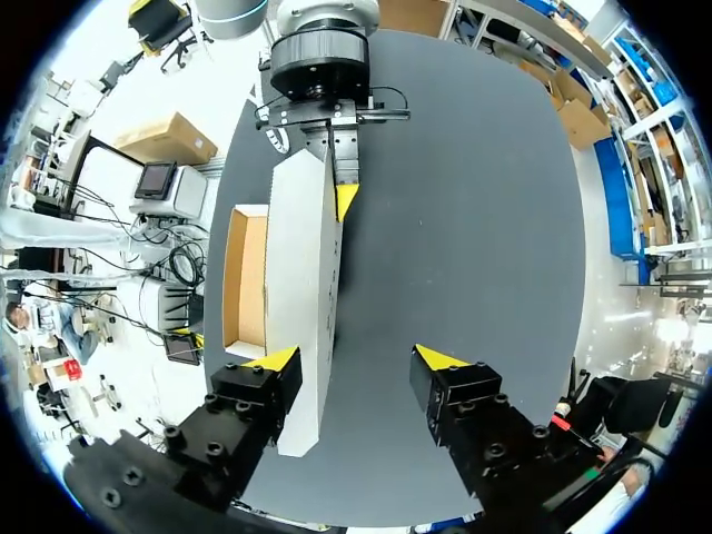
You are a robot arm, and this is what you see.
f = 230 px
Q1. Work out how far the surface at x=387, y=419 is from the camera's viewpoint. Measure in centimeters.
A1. Around 30.3 centimeters.

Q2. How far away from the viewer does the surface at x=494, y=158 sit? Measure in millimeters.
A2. About 317 millimeters.

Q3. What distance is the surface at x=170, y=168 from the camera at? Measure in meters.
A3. Approximately 0.729 meters.

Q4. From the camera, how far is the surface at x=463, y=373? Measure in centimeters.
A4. 7.7 centimeters from the camera.

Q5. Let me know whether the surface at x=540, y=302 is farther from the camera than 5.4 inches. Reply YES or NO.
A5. YES.

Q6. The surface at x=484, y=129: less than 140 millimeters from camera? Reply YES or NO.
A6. NO.

